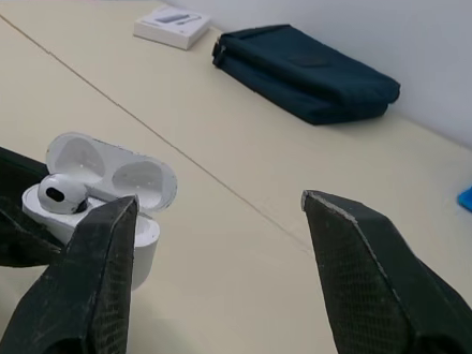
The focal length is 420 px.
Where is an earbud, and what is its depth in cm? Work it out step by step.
Position in the image: (61, 195)
Endpoints: (38, 194), (87, 194)
Size in the image = 87 - 38 = 49 px
Real size: about 1.7 cm
Depth = focal length * real size / size in the image = 420 * 1.7 / 49 = 14.6 cm
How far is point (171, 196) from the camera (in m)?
0.15
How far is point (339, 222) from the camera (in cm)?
8.2
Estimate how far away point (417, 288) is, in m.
0.06
